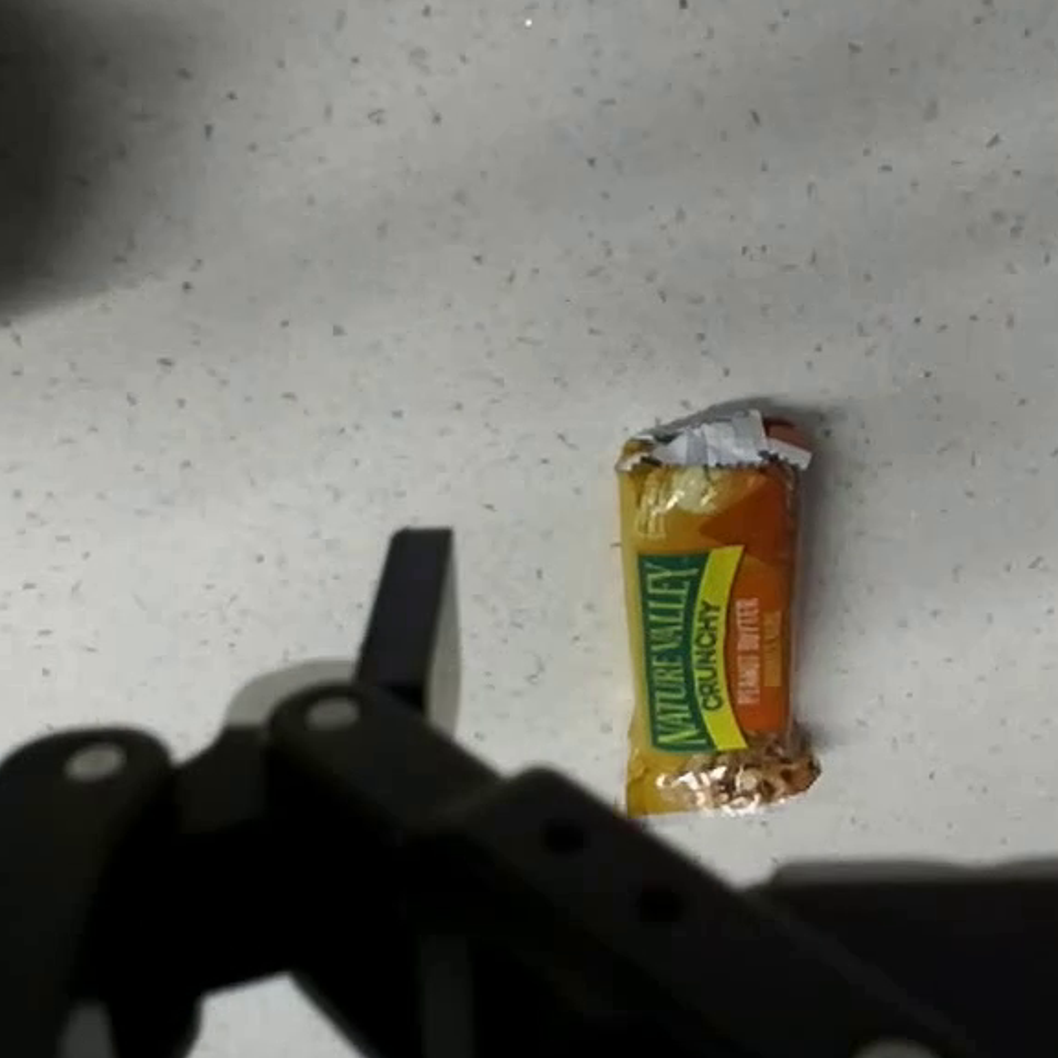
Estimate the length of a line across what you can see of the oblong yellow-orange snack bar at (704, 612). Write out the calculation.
Real size ~ 3.9 cm
Endpoints: (627, 614), (791, 610)
Size in the image = sqrt((791 - 627)**2 + (614 - 610)**2) = 164 px
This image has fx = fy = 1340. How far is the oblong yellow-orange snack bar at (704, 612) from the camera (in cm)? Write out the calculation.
Depth = focal length * real size / size in the image = 1340 * 3.9 / 164 = 31.9 cm
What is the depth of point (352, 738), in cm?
10.8
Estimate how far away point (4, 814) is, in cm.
10.0
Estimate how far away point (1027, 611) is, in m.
0.365
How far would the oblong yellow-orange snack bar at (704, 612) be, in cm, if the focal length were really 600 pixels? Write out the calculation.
Depth = focal length * real size / size in the image = 600 * 3.9 / 164 = 14.3 cm
